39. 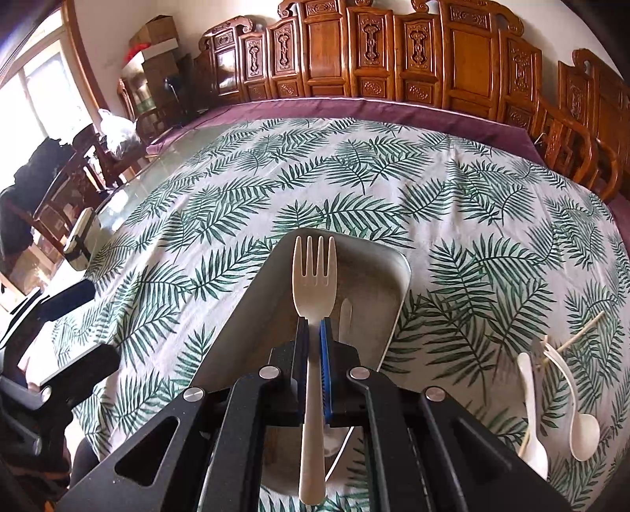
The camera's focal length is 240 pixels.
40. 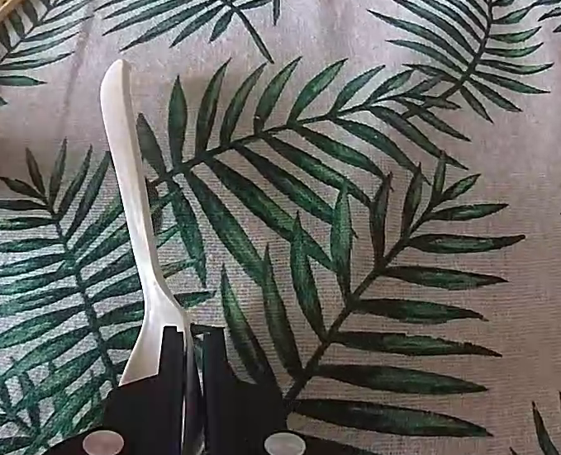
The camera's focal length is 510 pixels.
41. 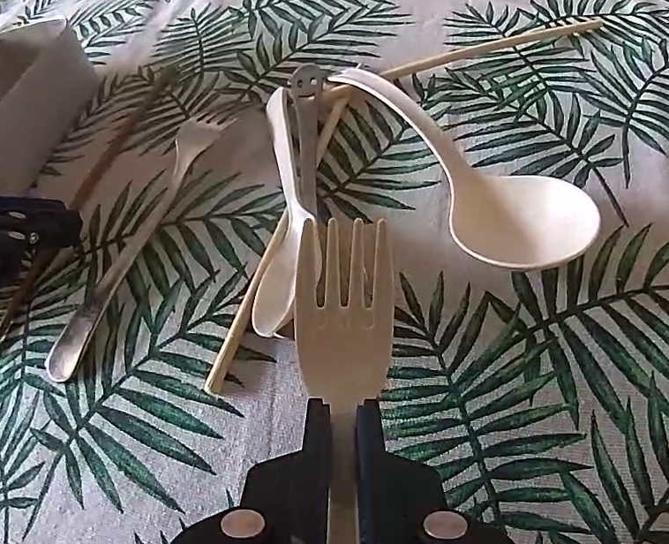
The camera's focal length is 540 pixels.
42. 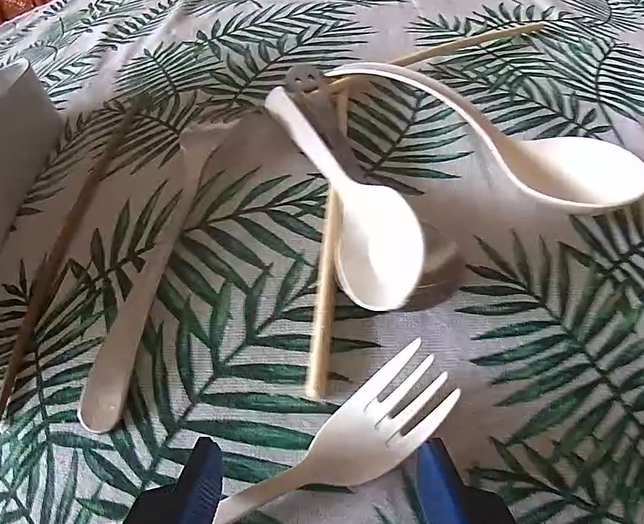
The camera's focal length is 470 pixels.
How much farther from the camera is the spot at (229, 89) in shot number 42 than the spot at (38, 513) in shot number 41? 3.1 inches
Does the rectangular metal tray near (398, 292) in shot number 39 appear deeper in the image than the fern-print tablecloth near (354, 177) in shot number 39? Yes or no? no
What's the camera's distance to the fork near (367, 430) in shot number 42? 4.8 inches
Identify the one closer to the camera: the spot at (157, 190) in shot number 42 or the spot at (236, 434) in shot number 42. the spot at (236, 434) in shot number 42
